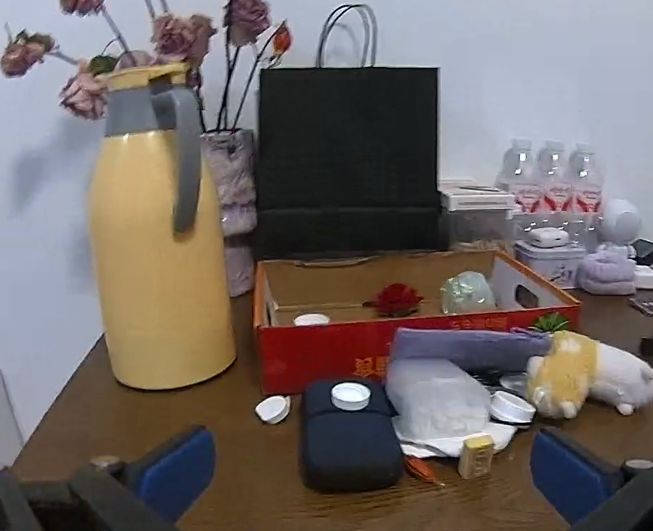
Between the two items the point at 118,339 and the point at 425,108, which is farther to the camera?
the point at 425,108

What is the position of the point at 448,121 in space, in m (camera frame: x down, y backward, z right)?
(-0.234, -0.814, 0.192)

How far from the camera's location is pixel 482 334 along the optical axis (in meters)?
0.43

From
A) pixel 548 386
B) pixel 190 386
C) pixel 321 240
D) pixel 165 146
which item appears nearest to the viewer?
pixel 548 386

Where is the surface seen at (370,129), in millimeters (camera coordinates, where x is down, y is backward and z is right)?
(-188, -710, 59)

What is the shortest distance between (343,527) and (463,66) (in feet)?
2.34

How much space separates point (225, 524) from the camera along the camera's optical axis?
321 mm

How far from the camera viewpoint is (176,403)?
47.8 cm

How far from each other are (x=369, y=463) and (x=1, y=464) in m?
0.99

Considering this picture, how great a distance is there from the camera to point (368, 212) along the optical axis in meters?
0.74

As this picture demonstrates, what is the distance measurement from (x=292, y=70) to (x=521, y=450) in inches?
21.94

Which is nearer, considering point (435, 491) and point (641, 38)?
point (435, 491)

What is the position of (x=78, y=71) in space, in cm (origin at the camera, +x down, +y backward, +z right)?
(-23.8, -56.3, -30.3)

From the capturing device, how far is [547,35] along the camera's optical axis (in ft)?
2.55

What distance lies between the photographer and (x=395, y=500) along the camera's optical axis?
338 mm

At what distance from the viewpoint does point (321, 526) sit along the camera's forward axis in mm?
319

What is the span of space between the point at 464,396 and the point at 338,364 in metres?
0.13

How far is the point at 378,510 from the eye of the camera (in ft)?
1.08

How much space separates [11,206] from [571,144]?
38.65 inches

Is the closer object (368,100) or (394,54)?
(368,100)

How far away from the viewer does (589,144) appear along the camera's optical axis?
828 mm

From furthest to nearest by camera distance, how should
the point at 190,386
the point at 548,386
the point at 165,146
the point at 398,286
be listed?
the point at 398,286 > the point at 190,386 > the point at 165,146 > the point at 548,386

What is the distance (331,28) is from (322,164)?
22.9 centimetres
